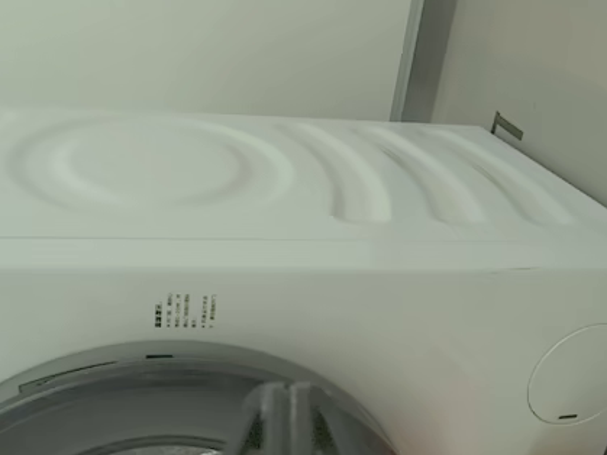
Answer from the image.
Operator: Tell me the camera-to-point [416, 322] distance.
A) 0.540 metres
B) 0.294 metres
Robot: A) 0.540 metres
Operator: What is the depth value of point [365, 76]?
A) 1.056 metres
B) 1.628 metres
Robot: A) 1.056 metres
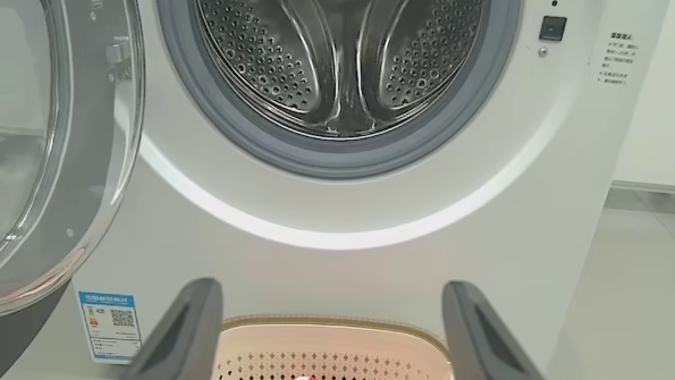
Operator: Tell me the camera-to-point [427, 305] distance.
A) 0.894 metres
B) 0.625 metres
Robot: B) 0.625 metres
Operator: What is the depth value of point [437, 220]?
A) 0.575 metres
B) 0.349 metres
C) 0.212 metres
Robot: A) 0.575 metres
